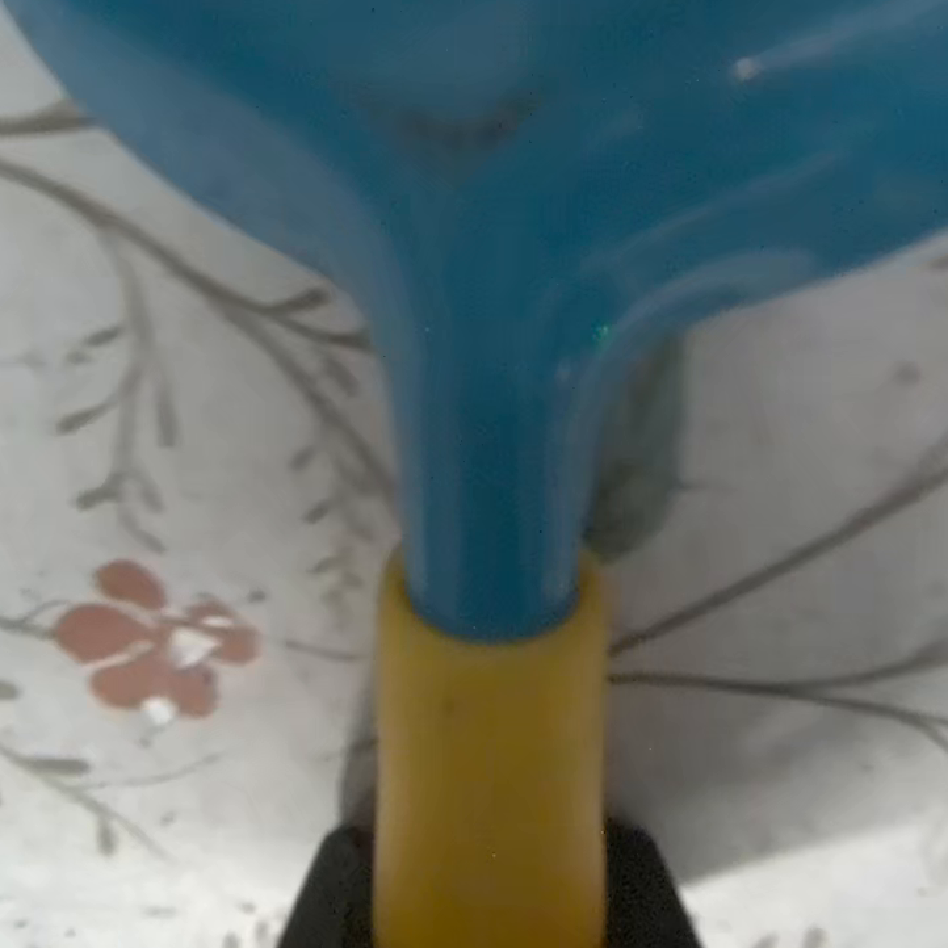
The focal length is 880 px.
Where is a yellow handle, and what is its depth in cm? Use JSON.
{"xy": [490, 843], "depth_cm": 7.3}
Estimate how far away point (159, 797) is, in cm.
10.0
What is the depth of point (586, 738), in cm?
7.5
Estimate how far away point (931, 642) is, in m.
0.085
